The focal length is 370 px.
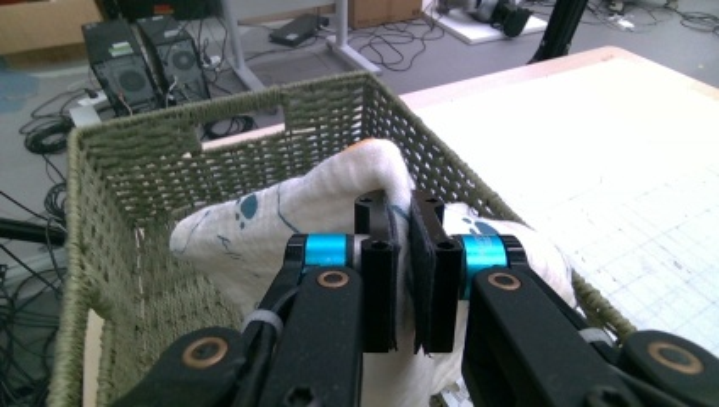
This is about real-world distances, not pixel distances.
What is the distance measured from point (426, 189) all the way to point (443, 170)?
0.120 ft

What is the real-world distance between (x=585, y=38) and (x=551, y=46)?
1.269m

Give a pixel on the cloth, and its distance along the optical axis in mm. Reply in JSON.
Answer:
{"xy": [280, 221], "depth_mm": 147}

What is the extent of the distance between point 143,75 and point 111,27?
0.986 ft

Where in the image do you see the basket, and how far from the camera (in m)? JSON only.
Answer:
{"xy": [128, 170], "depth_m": 0.321}

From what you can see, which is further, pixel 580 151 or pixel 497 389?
pixel 580 151

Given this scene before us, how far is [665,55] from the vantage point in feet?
7.282

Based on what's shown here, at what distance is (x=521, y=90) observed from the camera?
58.8 cm

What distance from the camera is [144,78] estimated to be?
1.321 metres

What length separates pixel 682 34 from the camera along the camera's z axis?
2.451m

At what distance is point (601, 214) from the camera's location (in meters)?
0.402

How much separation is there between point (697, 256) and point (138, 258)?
0.545m

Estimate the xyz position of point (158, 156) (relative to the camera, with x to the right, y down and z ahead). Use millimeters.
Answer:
(-180, -41, 327)

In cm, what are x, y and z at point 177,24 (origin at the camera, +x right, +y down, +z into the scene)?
(-74.5, -72.9, 149.1)

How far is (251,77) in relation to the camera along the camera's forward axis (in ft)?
5.764

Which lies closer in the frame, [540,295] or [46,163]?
[540,295]

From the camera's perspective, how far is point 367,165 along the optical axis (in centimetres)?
11.6

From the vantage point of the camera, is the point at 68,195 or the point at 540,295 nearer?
the point at 540,295

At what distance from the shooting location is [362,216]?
0.103m
